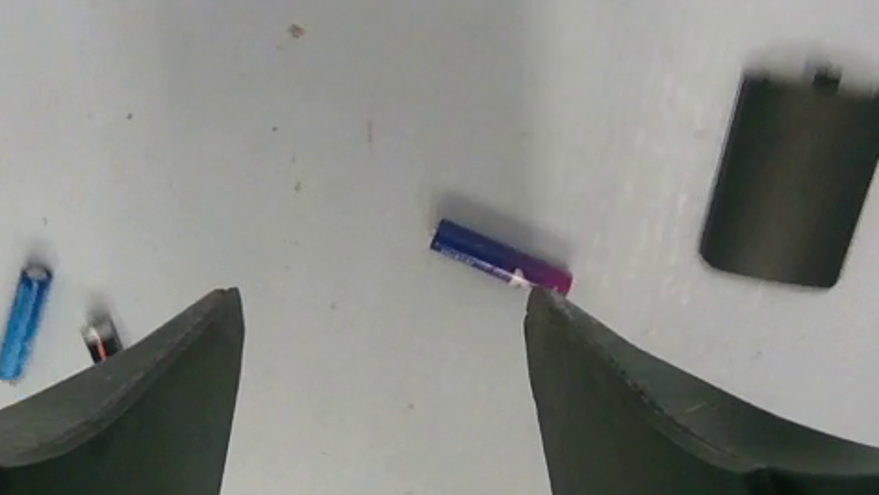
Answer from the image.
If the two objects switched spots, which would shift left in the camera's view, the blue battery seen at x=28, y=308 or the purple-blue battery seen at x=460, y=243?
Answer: The purple-blue battery.
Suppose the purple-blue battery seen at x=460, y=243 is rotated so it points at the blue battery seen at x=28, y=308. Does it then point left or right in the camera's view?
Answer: Left.
